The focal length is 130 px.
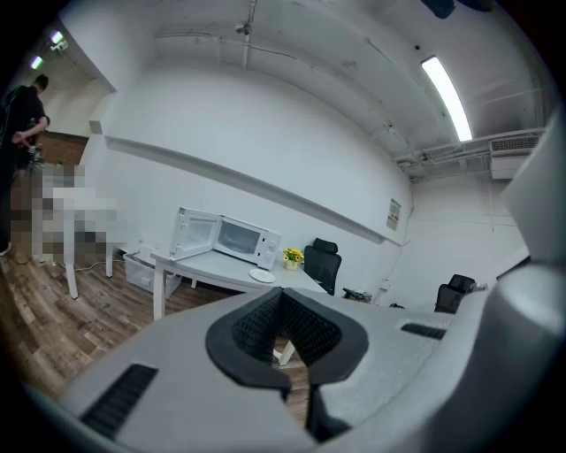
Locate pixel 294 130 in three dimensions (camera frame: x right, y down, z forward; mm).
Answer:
(166, -1216, 1509)

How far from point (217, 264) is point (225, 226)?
1.086 ft

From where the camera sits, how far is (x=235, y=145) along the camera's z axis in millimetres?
1333

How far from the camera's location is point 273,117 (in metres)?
1.42

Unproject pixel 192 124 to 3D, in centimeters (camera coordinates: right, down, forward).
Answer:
(-104.2, -117.2, 116.3)

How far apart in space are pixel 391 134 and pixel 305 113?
1.57 meters

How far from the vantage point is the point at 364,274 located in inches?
86.22

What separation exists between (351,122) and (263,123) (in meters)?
1.53

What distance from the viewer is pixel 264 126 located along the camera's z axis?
1.40 m

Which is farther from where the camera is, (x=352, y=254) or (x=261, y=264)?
(x=352, y=254)

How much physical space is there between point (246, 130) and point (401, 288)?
3.89 metres

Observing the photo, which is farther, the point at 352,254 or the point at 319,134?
the point at 352,254

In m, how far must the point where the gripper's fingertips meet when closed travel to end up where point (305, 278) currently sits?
0.91

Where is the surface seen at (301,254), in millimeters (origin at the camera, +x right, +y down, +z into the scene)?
(156, 241, 1070)

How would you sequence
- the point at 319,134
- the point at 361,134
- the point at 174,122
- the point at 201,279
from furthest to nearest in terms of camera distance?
the point at 361,134, the point at 319,134, the point at 174,122, the point at 201,279

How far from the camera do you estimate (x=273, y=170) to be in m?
1.47

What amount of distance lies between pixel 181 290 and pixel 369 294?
3046 millimetres

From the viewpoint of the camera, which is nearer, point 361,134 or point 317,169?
point 317,169

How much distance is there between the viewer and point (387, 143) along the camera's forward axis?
6.215 feet

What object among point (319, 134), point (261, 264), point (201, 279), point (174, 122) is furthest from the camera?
point (319, 134)

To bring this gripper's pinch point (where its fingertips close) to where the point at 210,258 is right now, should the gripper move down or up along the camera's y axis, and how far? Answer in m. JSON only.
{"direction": "down", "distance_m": 0.144}

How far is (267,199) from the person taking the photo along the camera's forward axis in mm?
1621

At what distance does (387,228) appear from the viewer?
214.9 cm

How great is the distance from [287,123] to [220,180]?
1.12 m

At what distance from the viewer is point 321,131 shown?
5.310 feet

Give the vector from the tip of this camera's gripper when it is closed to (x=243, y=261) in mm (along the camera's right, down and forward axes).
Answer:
(-270, 197, 767)

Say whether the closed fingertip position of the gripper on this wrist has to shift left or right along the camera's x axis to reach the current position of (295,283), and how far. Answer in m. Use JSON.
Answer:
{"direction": "right", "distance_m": 0.077}
